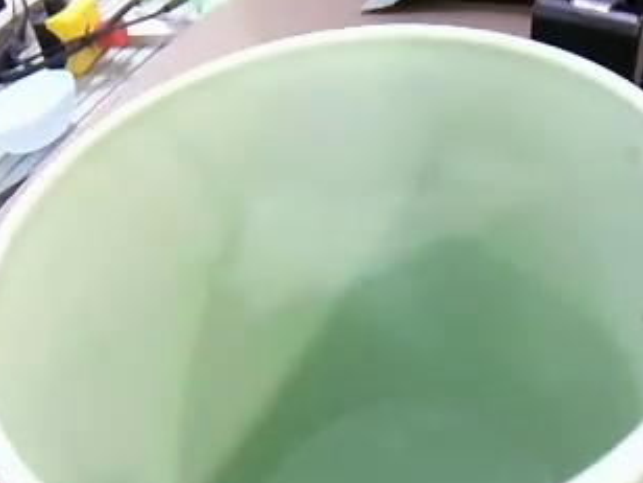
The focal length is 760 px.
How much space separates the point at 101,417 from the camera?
0.100 meters

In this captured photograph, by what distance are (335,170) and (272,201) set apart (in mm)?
12

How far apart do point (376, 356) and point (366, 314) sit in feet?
0.034

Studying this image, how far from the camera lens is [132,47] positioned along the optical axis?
0.914 metres

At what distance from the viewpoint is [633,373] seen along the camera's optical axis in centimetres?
10.7

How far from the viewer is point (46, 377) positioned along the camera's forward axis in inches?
3.56

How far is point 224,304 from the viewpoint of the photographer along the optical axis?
0.127 metres

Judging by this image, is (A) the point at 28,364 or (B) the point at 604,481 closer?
(B) the point at 604,481

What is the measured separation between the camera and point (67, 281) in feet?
0.326

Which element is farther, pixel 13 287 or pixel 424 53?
pixel 424 53

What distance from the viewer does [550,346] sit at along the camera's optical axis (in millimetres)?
129

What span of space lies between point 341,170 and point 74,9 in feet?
2.777

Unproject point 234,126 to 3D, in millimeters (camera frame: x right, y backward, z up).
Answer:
(-14, -118, 18)

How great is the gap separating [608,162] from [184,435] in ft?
0.260

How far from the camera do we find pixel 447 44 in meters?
0.112

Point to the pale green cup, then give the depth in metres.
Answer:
(370, 350), 0.145 metres

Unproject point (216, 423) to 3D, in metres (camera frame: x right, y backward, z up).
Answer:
(-0.019, -0.130, -0.031)

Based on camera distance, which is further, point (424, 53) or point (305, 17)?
point (305, 17)
